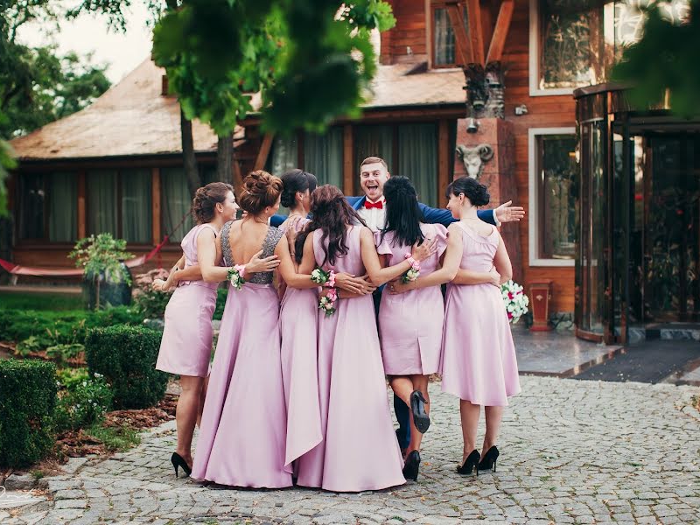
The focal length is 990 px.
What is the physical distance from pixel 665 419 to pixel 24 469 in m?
4.99

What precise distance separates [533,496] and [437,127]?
12.8 m

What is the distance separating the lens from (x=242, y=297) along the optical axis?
6157 millimetres

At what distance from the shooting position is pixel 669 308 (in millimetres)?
14478

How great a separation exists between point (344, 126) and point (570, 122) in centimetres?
511

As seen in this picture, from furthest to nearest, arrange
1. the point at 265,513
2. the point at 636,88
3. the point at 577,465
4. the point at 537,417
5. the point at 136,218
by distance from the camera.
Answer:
the point at 136,218, the point at 537,417, the point at 577,465, the point at 265,513, the point at 636,88

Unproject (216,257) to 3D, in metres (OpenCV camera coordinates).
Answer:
(-0.85, -0.03, 6.32)

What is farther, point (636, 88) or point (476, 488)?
point (476, 488)

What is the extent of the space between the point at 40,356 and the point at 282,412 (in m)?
6.84

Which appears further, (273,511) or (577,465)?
(577,465)

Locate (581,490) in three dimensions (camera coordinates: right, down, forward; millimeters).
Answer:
(1384, 1363, 5958)

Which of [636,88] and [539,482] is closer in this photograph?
[636,88]

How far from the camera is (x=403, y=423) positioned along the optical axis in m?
6.61

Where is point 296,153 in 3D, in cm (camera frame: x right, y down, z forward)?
(-105, -212, 1933)

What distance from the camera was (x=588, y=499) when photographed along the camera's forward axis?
5.77 metres

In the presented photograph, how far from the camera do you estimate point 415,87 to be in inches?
701

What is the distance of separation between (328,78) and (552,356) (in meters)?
9.69

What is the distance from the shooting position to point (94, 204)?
928 inches

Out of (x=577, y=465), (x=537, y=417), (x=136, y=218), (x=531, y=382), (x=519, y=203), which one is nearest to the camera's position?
(x=577, y=465)

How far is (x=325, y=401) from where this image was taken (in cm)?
601

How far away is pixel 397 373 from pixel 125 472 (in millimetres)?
1891

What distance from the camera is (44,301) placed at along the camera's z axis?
60.8 ft

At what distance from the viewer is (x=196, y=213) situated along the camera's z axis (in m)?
6.43
